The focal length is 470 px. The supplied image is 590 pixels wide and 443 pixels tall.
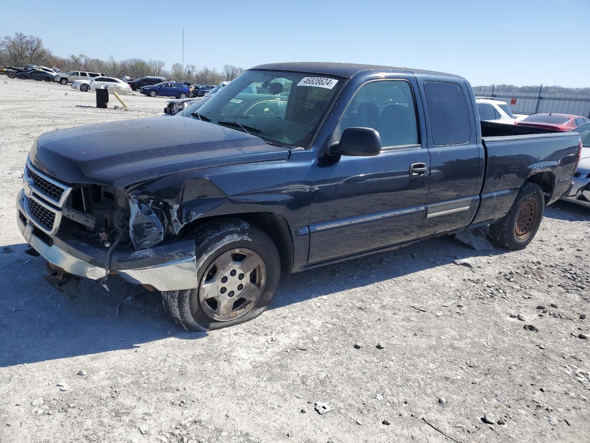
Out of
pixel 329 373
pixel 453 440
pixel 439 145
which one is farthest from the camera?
pixel 439 145

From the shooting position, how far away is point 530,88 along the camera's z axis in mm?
29953

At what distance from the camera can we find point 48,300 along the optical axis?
3627 mm

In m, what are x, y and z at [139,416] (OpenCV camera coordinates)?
(-0.84, 1.06, 2.55)

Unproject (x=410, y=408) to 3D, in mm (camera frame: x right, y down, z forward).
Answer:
(696, 1131, 2848)

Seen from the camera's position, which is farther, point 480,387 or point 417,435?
point 480,387

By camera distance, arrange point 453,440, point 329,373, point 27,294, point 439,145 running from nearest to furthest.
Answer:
1. point 453,440
2. point 329,373
3. point 27,294
4. point 439,145

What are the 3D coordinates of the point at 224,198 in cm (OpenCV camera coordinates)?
(-47, -15, 312)

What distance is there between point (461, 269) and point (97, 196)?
12.5ft

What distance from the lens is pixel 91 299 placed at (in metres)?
3.67

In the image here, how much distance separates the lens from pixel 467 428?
2730 mm

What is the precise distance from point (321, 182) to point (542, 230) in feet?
16.0

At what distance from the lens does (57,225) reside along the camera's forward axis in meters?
3.10

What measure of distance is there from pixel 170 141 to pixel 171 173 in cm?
48

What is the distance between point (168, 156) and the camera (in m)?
3.12

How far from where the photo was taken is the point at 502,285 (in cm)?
484

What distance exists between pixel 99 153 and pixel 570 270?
5113 mm

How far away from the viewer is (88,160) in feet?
9.94

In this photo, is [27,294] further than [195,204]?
Yes

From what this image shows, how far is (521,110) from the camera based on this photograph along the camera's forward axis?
30.1m

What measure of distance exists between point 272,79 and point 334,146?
1146 millimetres

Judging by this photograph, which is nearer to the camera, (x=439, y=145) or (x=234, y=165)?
(x=234, y=165)

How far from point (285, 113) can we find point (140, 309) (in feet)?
6.43
